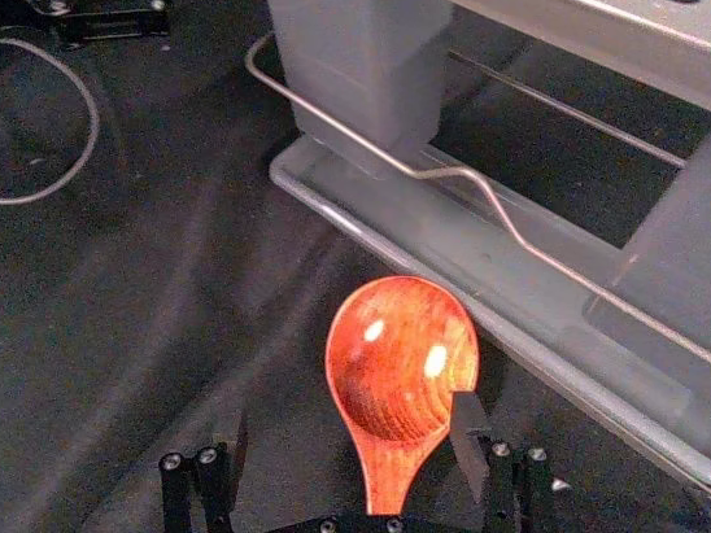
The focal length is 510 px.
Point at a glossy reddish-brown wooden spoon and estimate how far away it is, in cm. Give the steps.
Position in the image: (402, 350)
Endpoints: (341, 411), (477, 369)
Size in the image = √((477 − 341)² + (411 − 369)²) = 142 px
Actual size ≈ 5.6 cm
Distance = focal length × actual size / size in the image = 510 × 5.6 / 142 = 20.1 cm
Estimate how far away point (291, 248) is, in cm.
26.0
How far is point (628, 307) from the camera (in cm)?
14.5
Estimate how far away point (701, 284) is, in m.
0.135
